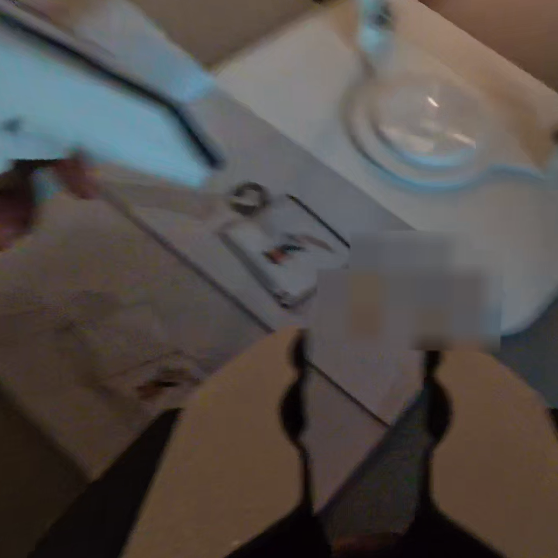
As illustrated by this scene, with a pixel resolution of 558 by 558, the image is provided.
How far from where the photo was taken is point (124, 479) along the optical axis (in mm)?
78

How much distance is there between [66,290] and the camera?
0.22 m

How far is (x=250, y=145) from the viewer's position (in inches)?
10.08

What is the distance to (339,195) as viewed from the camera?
23.3 cm

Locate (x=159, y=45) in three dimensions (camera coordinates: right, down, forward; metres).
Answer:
(-0.058, -0.121, 0.283)

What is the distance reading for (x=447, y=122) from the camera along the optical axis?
242 mm

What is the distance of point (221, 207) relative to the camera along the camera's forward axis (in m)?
0.24

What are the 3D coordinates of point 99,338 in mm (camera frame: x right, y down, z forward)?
(-73, 28, 206)

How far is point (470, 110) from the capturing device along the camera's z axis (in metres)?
0.24

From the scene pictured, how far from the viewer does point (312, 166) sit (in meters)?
0.24

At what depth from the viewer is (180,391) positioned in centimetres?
18.8
